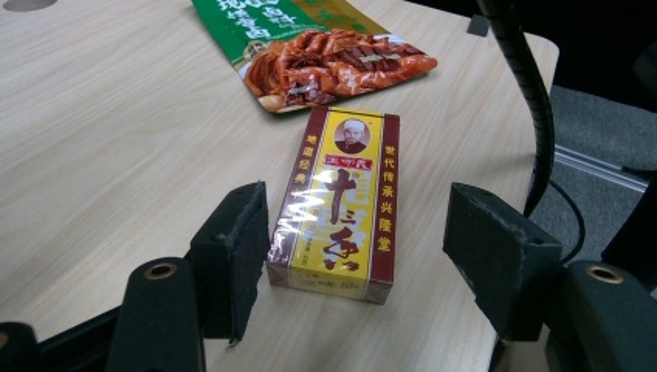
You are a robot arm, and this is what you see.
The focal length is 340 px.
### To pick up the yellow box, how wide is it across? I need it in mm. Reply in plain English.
About 57 mm across.

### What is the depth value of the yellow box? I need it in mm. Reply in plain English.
Roughly 173 mm from the viewpoint.

